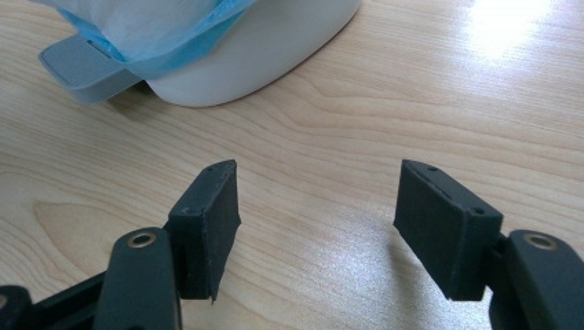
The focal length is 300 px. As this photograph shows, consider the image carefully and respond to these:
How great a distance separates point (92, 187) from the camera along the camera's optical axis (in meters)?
0.151

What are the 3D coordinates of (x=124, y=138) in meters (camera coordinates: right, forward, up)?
(-0.094, 0.169, 0.016)

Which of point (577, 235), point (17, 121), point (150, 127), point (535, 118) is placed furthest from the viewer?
point (17, 121)

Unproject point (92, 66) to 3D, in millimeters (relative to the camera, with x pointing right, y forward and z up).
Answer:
(-106, 159, 53)

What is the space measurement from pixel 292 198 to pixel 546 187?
0.339 ft

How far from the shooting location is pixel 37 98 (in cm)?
20.3

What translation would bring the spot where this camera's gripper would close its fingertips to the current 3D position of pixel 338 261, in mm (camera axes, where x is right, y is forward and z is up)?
(9, 2, -29)

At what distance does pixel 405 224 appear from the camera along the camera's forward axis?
9.7 cm

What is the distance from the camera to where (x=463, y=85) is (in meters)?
0.157

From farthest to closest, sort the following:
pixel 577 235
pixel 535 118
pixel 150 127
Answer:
pixel 150 127 > pixel 535 118 > pixel 577 235

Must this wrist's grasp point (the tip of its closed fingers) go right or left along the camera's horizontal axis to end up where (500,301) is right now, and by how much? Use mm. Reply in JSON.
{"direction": "right", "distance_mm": 37}

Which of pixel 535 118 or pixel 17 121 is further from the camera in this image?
pixel 17 121

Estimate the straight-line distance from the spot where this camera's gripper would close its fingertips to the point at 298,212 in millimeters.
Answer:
21

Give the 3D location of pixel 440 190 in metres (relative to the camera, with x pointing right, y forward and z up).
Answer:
(0.039, 0.077, -0.006)

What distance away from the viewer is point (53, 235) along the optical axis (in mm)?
138

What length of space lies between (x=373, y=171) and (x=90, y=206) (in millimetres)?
137

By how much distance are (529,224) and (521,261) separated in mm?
71

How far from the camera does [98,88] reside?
15.1cm

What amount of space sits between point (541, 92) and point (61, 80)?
0.803 ft

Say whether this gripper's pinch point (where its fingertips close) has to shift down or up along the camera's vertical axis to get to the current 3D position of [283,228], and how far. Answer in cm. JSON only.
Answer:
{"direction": "down", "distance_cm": 1.8}

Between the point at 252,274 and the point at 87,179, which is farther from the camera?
the point at 87,179

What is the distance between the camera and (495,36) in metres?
0.176

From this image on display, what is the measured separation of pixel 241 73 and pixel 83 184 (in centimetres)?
10.0

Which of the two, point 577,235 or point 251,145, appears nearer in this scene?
point 577,235

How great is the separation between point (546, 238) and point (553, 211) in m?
0.068

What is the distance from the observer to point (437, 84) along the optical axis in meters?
0.160

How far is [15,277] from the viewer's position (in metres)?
0.128
